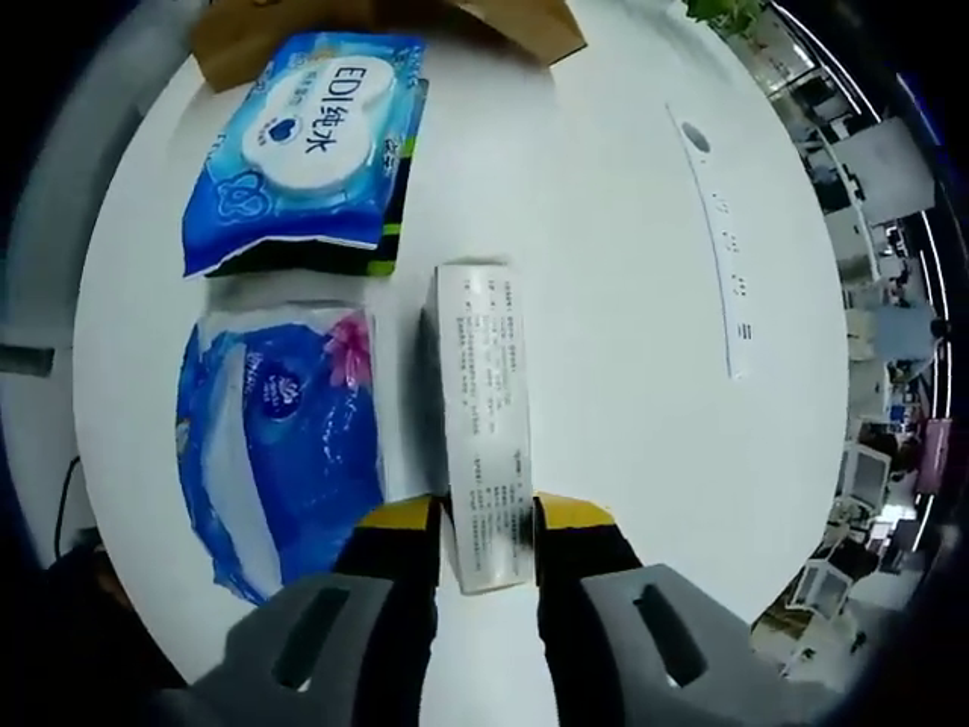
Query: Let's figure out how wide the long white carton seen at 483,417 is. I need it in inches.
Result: approx. 1.1 inches
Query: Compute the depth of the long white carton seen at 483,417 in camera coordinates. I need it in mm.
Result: approx. 98 millimeters
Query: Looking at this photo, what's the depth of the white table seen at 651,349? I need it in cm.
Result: approx. 18.7 centimeters
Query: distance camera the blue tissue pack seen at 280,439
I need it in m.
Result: approx. 0.088 meters
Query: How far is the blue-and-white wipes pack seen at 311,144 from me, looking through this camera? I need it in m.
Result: approx. 0.108 meters
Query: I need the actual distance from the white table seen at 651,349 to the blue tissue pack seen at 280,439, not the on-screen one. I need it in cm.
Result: approx. 20.4 centimeters
